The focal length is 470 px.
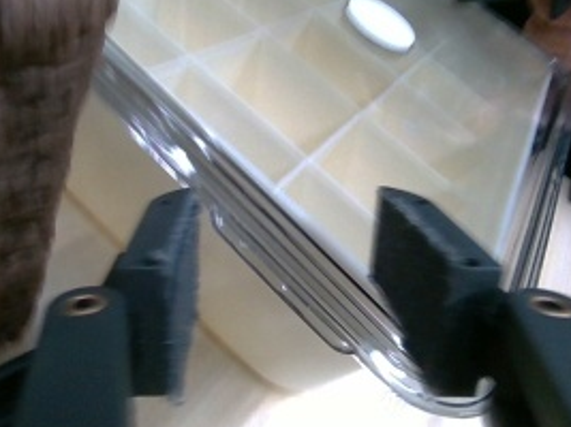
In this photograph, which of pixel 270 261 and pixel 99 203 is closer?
pixel 270 261

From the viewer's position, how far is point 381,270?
9.9 cm

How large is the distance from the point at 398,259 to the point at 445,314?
0.056ft

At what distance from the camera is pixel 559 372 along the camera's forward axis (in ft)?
0.19

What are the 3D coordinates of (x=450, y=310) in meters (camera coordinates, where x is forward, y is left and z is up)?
(0.076, -0.026, -0.015)

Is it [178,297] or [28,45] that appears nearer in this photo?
[28,45]

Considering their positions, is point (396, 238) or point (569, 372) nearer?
point (569, 372)

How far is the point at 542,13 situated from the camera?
1.043 feet

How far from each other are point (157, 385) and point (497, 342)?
0.05m

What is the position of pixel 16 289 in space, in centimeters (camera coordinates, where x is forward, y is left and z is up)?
(11.2, 6.8, -1.9)

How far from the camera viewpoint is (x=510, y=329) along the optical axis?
70 mm

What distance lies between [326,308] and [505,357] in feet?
0.12

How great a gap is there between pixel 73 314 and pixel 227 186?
0.181 feet

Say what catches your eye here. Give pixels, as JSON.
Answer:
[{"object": "clear lidded compartment tray", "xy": [306, 122]}]

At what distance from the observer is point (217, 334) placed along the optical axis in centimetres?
17.3

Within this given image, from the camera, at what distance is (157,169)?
0.455ft

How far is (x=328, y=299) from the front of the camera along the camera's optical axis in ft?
0.33

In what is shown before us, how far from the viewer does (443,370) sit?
7.9cm
